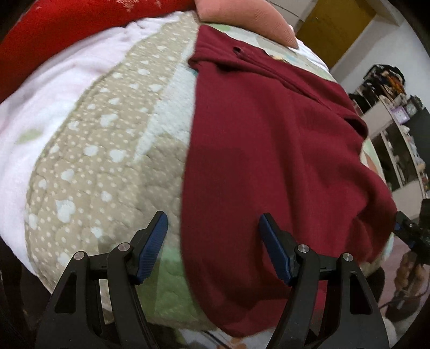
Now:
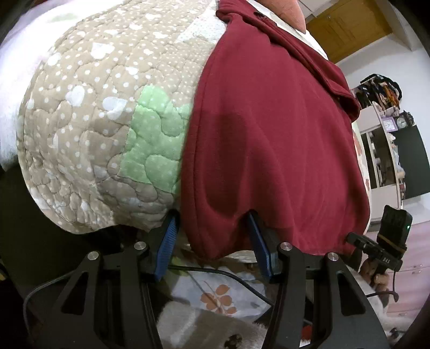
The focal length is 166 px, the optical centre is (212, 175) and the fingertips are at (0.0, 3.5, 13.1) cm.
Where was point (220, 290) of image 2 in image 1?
[234, 340]
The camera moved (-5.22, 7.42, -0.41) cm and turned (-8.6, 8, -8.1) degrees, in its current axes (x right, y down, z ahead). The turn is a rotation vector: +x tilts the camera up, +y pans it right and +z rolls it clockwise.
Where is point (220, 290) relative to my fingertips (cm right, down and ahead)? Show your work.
Match in image 1: (234, 340)
Lens distortion: too large to triangulate
Depth by eye ≈ 24.2 cm
Right of the camera ≈ 1.3 cm
Down from the camera ≈ 20.2 cm
Offset = (right, down, depth) - fingertips = (1.3, 20.2, 24.2) - (0.0, 3.5, 13.1) = (1.3, 16.7, 11.1) cm
Between the fingers? no
